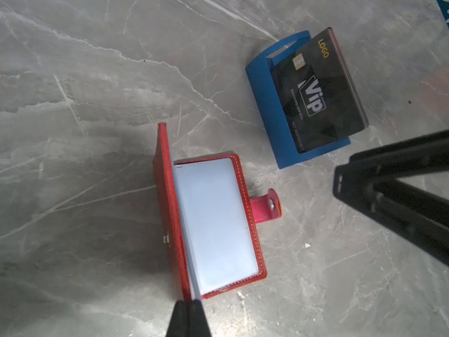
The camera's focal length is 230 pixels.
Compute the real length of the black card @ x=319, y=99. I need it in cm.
9 cm

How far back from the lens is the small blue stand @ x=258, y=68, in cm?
22 cm

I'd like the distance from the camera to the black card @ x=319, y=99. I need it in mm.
200 mm

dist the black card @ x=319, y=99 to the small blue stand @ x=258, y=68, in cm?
6 cm

